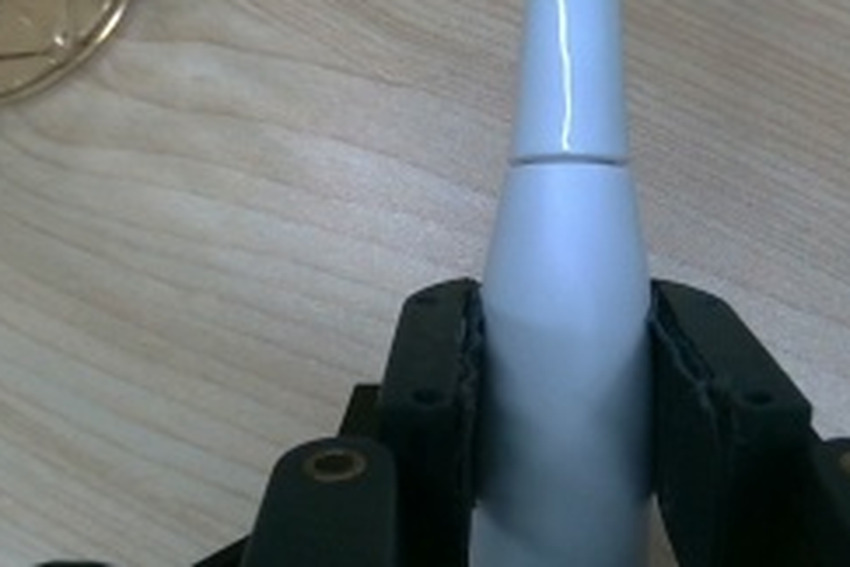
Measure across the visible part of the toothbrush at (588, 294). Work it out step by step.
Physical span ≈ 2.0 cm
Opposite edges: (484, 294), (648, 294)
Span in pixels = 648 - 484 = 164 px
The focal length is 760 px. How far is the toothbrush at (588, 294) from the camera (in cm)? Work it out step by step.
Distance from the camera = focal length × physical span / span in pixels = 760 × 2.0 / 164 = 9.3 cm
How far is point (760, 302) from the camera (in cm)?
13.2
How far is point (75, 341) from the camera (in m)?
0.14
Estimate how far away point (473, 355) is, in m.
0.09
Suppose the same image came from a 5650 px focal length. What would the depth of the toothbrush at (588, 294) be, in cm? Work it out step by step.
Distance from the camera = focal length × physical span / span in pixels = 5650 × 2.0 / 164 = 68.9 cm
